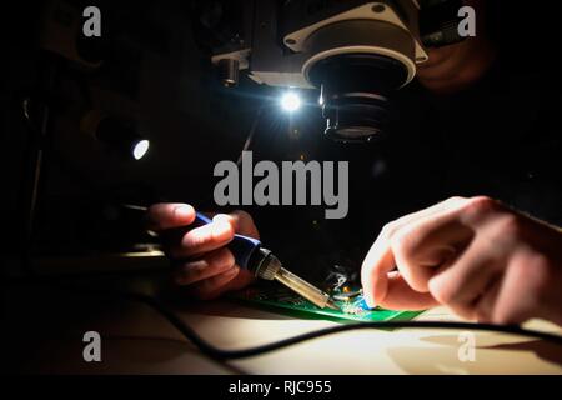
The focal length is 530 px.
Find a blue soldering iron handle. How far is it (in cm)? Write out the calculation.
Position in the image: (236, 244)
Endpoints: (195, 215), (251, 254)
Apparent span = sqrt((251 - 195)**2 + (254 - 215)**2) = 68 px
Actual span ~ 4.8 cm
Distance from the camera = focal length * actual span / apparent span = 530 * 4.8 / 68 = 37.4 cm
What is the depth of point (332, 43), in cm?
32.5
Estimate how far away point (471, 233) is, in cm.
29.2
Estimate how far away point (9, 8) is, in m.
0.383
